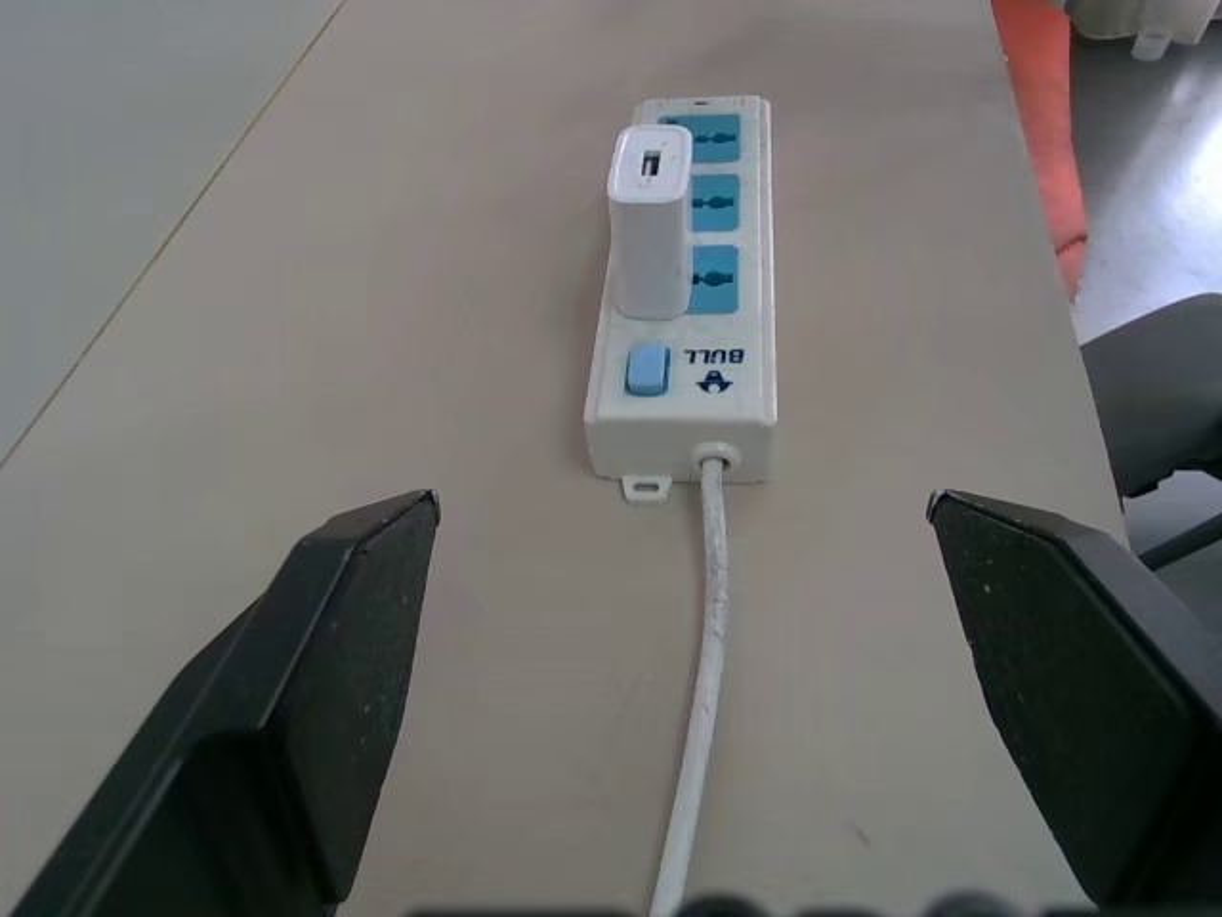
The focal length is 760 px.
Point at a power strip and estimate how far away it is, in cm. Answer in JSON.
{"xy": [680, 392], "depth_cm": 22.7}
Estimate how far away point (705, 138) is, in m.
0.284
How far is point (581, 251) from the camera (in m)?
0.312
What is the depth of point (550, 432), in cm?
26.4
